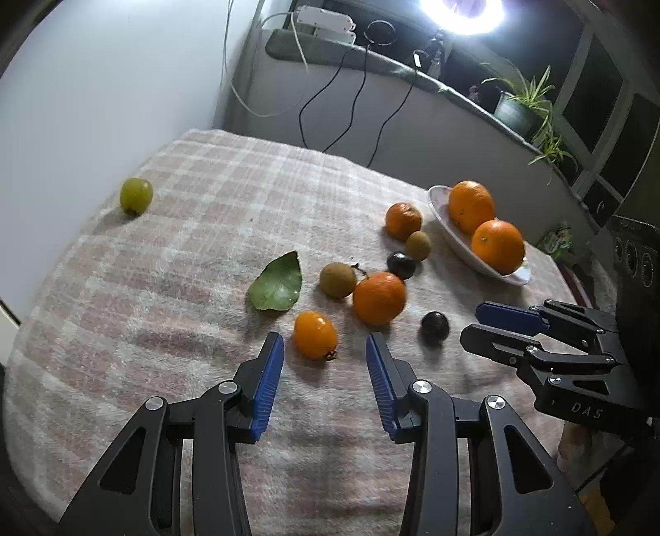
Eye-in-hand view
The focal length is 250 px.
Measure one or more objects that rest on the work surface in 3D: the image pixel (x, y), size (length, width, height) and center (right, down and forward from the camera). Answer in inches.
- dark purple grape: [434, 328], [0.9, 0.4, 0.7], [3.1, 1.8, 6.9] in

